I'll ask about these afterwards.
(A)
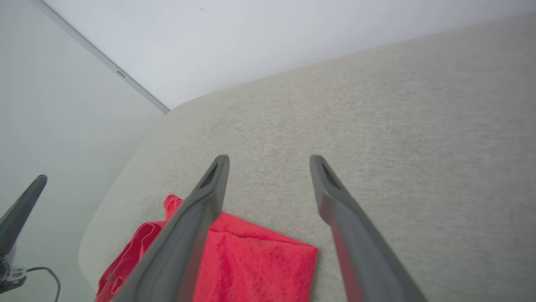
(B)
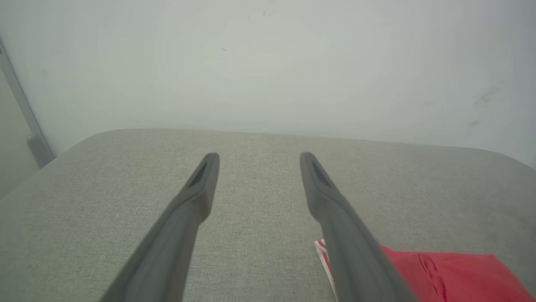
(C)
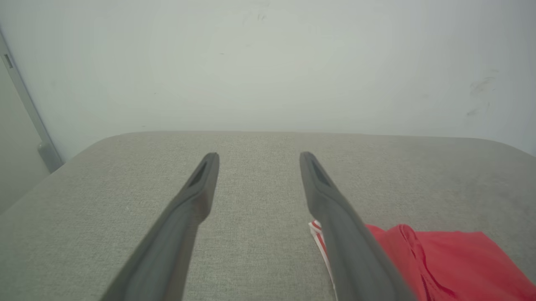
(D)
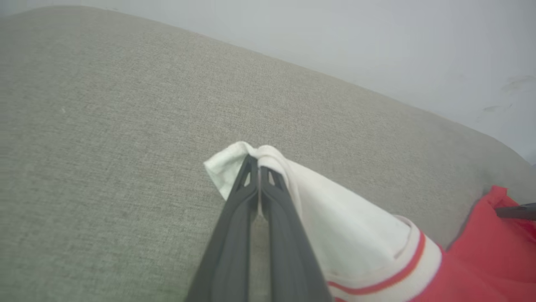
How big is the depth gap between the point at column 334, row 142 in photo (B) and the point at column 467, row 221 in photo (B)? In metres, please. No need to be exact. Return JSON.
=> {"result_m": 0.18}
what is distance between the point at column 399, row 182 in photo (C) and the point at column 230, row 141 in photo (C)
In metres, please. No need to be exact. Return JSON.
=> {"result_m": 0.33}
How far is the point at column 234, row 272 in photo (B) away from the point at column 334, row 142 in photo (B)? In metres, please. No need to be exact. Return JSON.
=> {"result_m": 0.35}
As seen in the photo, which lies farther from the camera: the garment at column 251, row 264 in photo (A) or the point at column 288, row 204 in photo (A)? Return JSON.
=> {"result": "point at column 288, row 204 in photo (A)"}
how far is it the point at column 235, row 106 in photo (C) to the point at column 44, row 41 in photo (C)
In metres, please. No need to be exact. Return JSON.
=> {"result_m": 0.57}
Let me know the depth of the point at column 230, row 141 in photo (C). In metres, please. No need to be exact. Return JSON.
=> {"result_m": 0.46}
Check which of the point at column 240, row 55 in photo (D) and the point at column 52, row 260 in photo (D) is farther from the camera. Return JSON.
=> {"result": "point at column 240, row 55 in photo (D)"}
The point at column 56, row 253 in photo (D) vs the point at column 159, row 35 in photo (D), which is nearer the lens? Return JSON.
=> {"result": "point at column 56, row 253 in photo (D)"}
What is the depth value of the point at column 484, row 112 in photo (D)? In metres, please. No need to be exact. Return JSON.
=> {"result_m": 0.64}
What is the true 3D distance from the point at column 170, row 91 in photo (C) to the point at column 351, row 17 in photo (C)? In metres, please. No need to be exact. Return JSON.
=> {"result_m": 0.56}
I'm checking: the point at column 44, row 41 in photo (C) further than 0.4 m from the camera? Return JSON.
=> {"result": true}
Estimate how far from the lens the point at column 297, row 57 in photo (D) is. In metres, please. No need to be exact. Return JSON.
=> {"result_m": 0.54}
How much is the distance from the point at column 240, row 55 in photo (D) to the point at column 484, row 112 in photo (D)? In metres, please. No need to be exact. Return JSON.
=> {"result_m": 0.82}
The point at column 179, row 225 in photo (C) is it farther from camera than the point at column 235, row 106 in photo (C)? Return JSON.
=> {"result": false}
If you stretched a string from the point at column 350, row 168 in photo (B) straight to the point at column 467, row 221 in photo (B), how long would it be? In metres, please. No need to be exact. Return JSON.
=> {"result_m": 0.18}
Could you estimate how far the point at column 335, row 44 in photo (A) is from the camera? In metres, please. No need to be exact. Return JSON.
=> {"result_m": 0.50}
